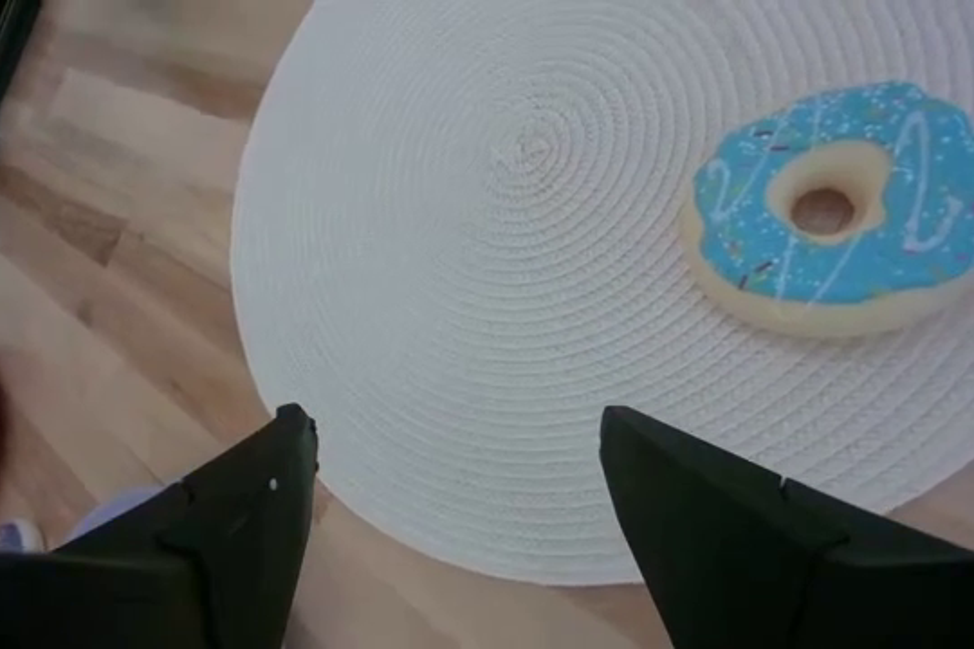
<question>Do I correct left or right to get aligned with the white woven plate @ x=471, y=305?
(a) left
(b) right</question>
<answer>(b) right</answer>
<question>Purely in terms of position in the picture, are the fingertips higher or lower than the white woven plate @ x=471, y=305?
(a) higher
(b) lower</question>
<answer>(b) lower</answer>
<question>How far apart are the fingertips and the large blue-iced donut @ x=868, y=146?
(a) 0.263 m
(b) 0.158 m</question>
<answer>(b) 0.158 m</answer>
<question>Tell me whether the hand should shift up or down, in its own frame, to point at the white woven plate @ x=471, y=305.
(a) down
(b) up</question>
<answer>(a) down</answer>
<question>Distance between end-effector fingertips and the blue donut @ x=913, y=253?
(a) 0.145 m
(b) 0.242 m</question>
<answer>(a) 0.145 m</answer>
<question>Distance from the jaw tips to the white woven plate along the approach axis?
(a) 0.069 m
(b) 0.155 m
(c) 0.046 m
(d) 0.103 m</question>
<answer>(b) 0.155 m</answer>
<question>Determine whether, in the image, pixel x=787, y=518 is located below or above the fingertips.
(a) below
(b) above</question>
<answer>(a) below</answer>
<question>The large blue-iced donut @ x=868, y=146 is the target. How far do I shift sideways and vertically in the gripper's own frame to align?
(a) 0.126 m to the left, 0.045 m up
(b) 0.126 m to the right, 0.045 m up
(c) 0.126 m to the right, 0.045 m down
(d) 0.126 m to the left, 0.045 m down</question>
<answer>(b) 0.126 m to the right, 0.045 m up</answer>
